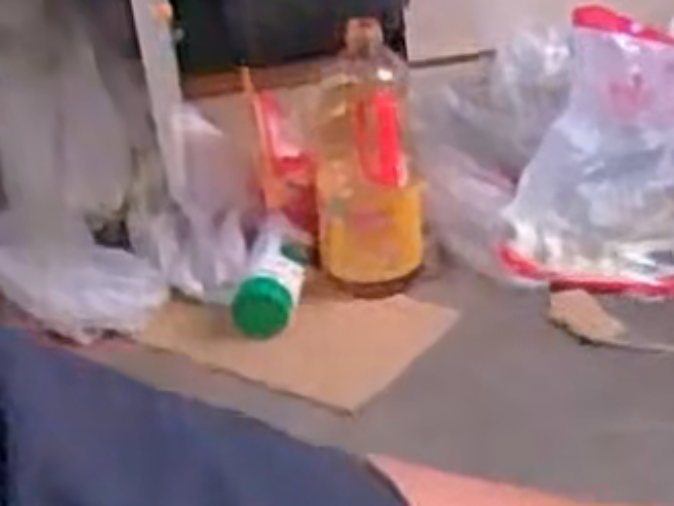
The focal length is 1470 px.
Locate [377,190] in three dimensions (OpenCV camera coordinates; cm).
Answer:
(4.0, -6.1, 144.2)

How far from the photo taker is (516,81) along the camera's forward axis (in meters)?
1.570

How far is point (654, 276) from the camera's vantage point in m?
1.487

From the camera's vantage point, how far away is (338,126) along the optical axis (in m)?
1.477

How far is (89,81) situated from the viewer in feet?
5.212

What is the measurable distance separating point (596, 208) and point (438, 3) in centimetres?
29.8

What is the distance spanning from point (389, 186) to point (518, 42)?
25.8 cm

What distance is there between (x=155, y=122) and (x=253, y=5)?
0.578ft

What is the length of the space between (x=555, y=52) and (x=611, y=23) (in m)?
0.065

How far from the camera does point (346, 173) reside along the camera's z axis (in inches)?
57.34

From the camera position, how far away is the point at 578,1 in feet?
5.204

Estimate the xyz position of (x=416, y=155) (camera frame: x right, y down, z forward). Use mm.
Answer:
(84, -102, 1544)

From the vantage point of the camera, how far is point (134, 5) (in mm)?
1527

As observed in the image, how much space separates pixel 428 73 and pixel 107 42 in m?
0.338

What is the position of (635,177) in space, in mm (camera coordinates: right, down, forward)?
(301, -76, 1468)

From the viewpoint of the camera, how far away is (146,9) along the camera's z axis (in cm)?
151.4

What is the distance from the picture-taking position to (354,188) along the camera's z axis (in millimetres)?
1466
